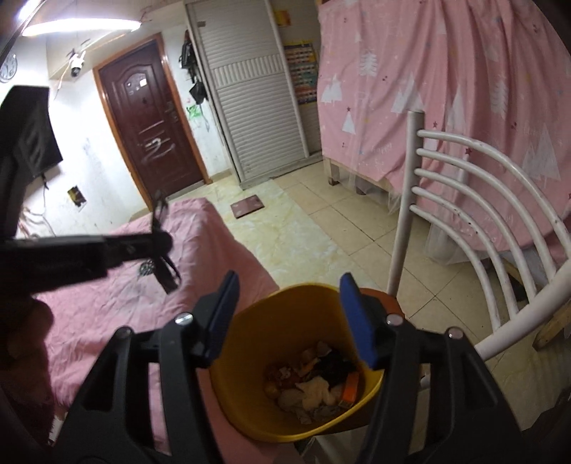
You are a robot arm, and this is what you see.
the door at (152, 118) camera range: 1.95 metres
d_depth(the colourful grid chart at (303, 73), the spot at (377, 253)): 0.65 metres
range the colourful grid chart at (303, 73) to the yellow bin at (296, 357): 2.28 metres
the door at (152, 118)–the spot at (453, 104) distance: 2.73 metres
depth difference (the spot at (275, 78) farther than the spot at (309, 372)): 1.33 metres
